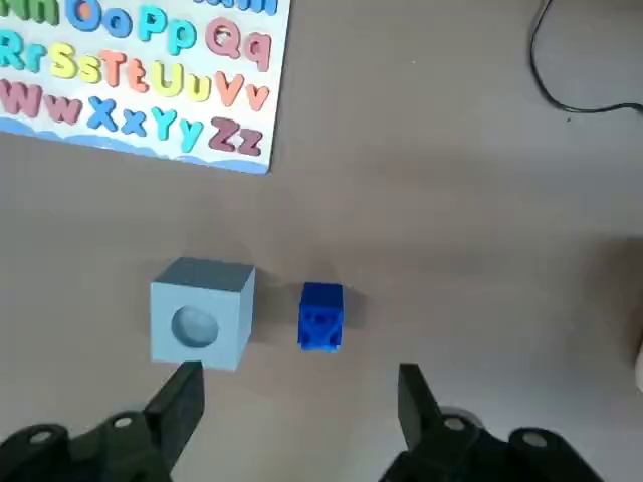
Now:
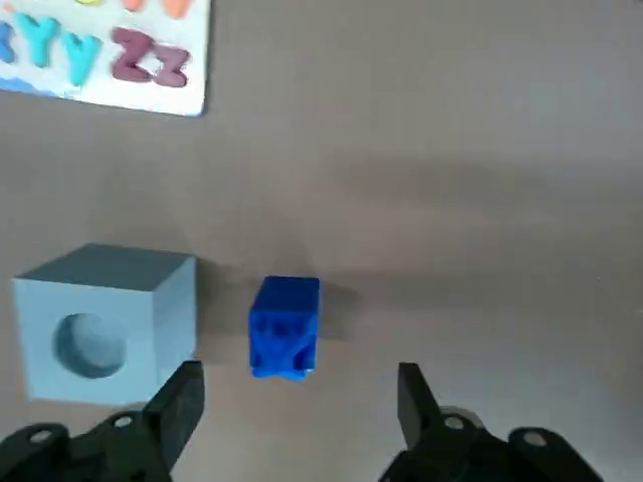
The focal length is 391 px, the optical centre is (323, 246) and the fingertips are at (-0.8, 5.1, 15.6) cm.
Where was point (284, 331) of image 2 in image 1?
[323, 320]
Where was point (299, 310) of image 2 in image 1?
[332, 307]
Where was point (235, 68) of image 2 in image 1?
[292, 144]
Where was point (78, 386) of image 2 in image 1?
[185, 353]
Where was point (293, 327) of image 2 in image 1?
[329, 318]
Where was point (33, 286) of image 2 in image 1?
[161, 287]
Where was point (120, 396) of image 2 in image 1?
[210, 361]
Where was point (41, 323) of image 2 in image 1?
[165, 312]
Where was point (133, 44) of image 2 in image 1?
[225, 127]
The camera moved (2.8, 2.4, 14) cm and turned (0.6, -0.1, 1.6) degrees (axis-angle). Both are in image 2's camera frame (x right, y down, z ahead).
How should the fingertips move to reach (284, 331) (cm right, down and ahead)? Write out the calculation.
In image 1: (323, 320)
Lens distortion: small
Without the rotation = (323, 320) rotated by (-0.6, 0.1, -1.6) degrees = (326, 324)
Parallax in x = 326 - 284 = 42 px
Pixels from centre = 326 - 323 = 3 px
Depth = (focal length * move right - pixels from centre * move ahead) / parallax = (391 * 2.8 - 3 * 14) / 42 = (1094.8 - 42) / 42 = 1052.8 / 42 = 25.1 cm
Right of the camera = (x - centre x) * depth / focal length = (284 - 323) * 25.1 / 391 = -2.5 cm
Down from the camera = (y - centre y) * depth / focal length = (331 - 246) * 25.1 / 391 = 5.5 cm
From the fingertips = (right, down, depth) - fingertips = (-2.5, 5.5, 25.1) - (-0.8, 5.1, 15.6) = (-1.7, 0.4, 9.5) cm
Between the fingers? no
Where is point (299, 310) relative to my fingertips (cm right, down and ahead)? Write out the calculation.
In image 1: (332, 307)
Lens distortion: small
Without the rotation = (332, 307) rotated by (-0.6, 0.1, -1.6) degrees = (334, 311)
Parallax in x = 334 - 299 = 35 px
Pixels from centre = 334 - 323 = 11 px
Depth = (focal length * move right - pixels from centre * move ahead) / parallax = (391 * 2.8 - 11 * 14) / 35 = (1094.8 - 154) / 35 = 940.8 / 35 = 26.9 cm
Right of the camera = (x - centre x) * depth / focal length = (299 - 323) * 26.9 / 391 = -1.7 cm
Down from the camera = (y - centre y) * depth / focal length = (310 - 246) * 26.9 / 391 = 4.4 cm
From the fingertips = (right, down, depth) - fingertips = (-1.7, 4.4, 26.9) - (-0.8, 5.1, 15.6) = (-0.9, -0.7, 11.3) cm
Between the fingers? no
